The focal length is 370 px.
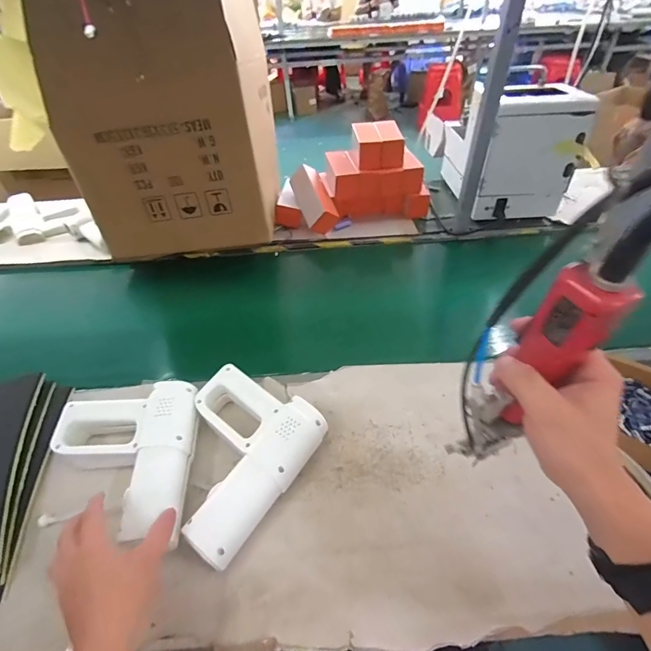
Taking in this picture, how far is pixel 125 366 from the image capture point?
2.541ft

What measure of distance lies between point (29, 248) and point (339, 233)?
825 mm

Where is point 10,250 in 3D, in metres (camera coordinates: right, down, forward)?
(-0.832, -0.200, 0.989)

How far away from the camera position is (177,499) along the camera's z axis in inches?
17.93

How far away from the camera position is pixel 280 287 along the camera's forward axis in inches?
37.84

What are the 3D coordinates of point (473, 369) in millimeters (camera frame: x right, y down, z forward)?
(118, 35, 298)

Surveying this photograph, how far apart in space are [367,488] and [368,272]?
22.15 inches

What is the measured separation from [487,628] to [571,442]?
10.76 inches

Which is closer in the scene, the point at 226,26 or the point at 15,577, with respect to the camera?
the point at 15,577

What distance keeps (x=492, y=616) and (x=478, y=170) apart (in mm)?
827

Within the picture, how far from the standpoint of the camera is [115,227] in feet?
2.630

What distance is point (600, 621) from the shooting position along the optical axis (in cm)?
37.4

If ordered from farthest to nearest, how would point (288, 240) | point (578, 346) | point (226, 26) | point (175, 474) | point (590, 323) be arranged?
point (288, 240)
point (226, 26)
point (175, 474)
point (578, 346)
point (590, 323)

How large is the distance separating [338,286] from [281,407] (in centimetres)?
48.1

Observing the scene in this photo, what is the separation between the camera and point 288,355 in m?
0.944

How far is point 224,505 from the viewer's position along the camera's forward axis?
0.430 metres

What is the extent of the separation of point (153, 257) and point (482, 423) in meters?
0.791

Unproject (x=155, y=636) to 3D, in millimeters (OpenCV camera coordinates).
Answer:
(-178, 326, 392)

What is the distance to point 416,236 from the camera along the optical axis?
951 millimetres

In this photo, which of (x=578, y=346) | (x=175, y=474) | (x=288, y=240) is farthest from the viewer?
(x=288, y=240)

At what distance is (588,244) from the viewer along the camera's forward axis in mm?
221

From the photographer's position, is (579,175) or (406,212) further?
(579,175)
